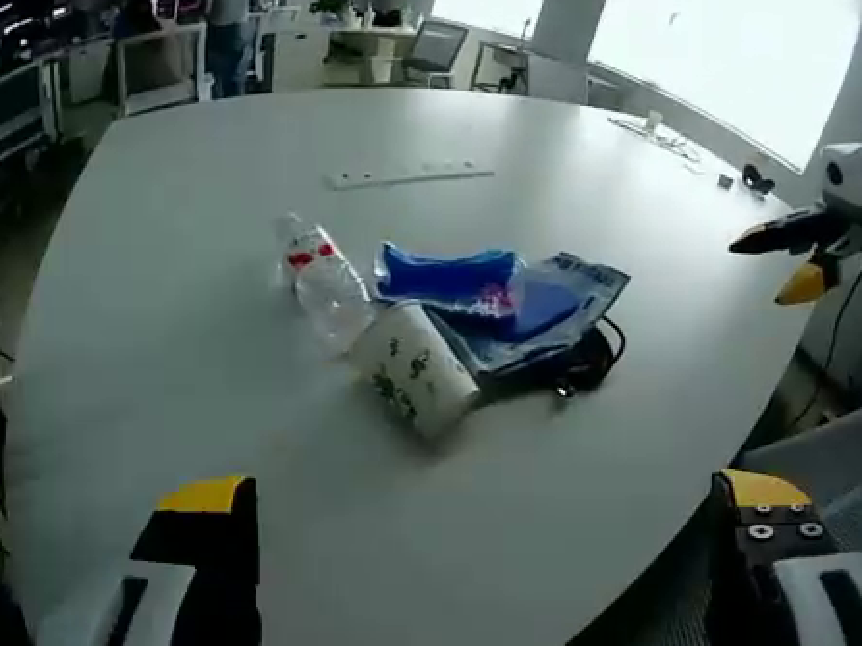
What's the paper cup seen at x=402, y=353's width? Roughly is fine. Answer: 6 cm
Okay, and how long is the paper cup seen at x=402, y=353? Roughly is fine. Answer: 9 cm
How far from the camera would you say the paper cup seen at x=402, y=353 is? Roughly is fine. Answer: 27 cm
